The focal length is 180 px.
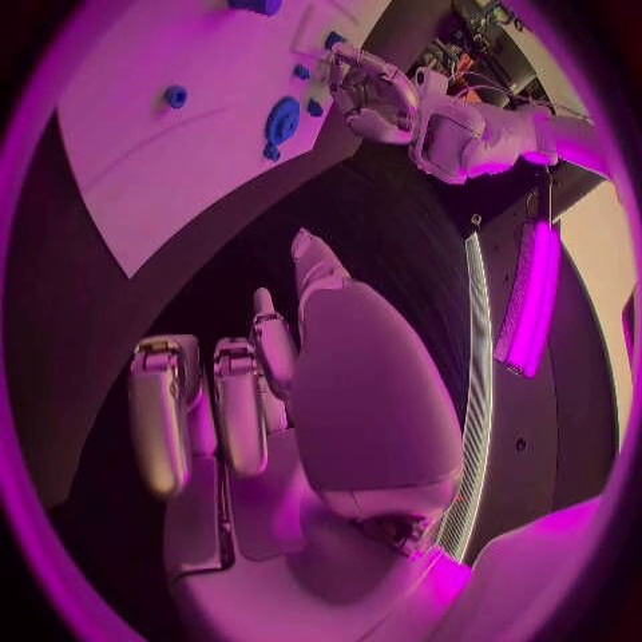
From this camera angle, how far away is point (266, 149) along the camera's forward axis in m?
0.213

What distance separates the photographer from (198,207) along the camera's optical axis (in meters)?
0.185

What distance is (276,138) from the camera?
0.656ft

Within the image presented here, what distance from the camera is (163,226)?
14.8 cm

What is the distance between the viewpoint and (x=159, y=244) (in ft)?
0.514

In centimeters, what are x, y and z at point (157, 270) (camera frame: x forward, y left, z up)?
(18.1, 21.0, 5.3)

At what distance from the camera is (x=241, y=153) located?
18.4 cm

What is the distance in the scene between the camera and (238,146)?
0.562 ft

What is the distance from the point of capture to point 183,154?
11.5cm

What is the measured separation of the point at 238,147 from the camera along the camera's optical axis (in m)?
0.173
